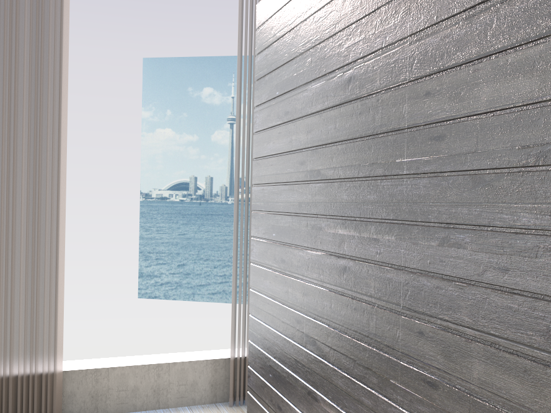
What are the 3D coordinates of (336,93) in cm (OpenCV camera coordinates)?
(21, -39, 189)

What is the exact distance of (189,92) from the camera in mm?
32899

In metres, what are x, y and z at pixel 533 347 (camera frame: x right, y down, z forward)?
(0.51, 0.28, 1.10)

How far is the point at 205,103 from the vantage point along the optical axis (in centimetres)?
3276

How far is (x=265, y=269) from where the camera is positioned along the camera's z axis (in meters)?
2.50

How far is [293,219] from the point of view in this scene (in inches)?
87.1

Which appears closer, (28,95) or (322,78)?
(322,78)

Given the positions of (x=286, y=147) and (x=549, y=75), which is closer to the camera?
(x=549, y=75)

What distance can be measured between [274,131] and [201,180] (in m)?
30.7

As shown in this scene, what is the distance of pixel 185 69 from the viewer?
32.9m

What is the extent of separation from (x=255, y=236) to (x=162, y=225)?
103ft

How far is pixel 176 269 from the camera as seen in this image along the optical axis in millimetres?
33060

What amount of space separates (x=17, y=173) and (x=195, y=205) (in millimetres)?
30354

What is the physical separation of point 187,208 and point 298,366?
31.3m

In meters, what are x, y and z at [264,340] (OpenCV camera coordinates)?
(-0.05, 0.61, 2.49)

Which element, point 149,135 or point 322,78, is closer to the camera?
point 322,78

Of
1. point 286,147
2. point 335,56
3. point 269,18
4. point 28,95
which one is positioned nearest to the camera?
point 335,56

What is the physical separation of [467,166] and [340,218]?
2.06 ft

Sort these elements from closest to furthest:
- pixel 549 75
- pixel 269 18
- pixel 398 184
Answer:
pixel 549 75
pixel 398 184
pixel 269 18

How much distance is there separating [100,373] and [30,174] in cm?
113

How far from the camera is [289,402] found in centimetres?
222

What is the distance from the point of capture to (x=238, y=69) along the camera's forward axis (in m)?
3.13

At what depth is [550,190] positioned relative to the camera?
1072mm
